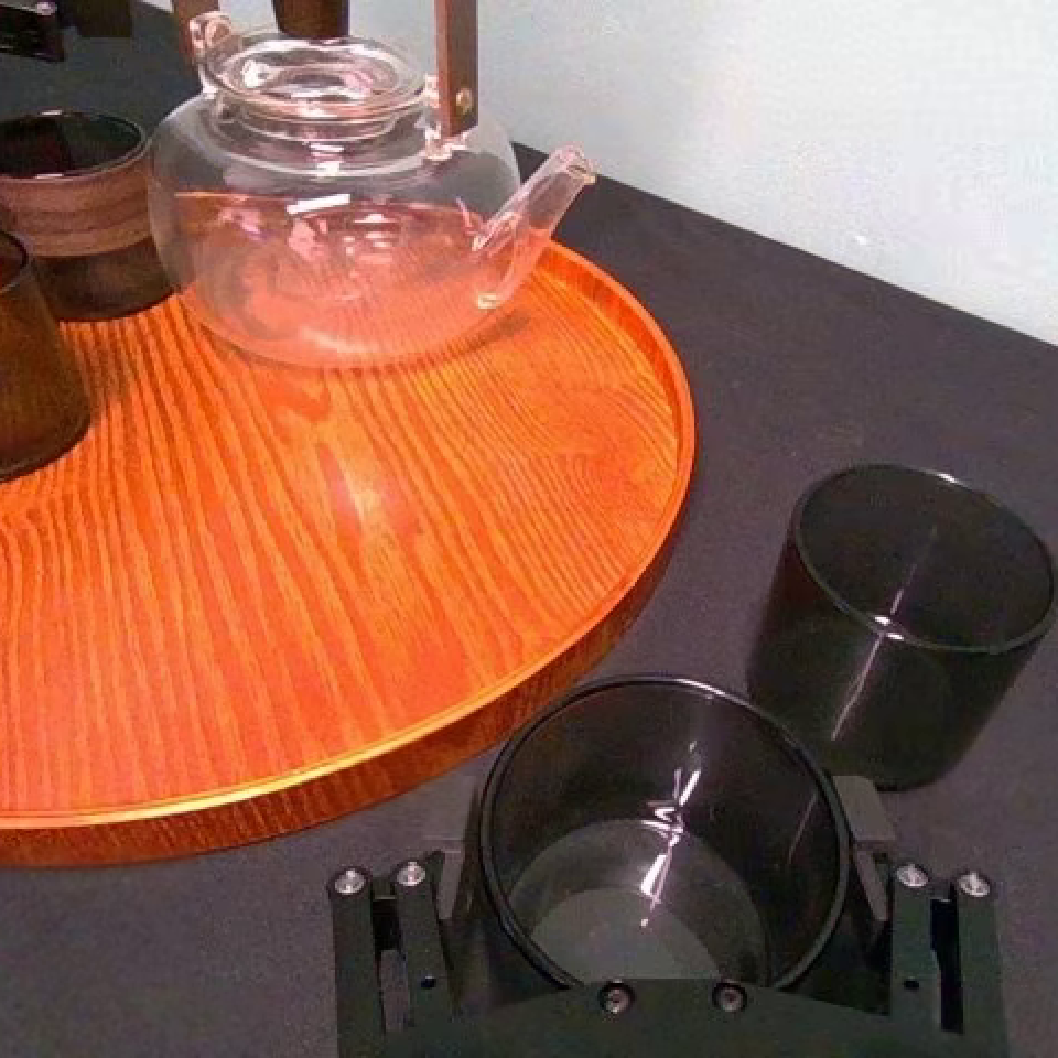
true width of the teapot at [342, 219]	0.137 meters.
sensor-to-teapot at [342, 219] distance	0.299 meters.
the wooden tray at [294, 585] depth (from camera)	0.259 meters.
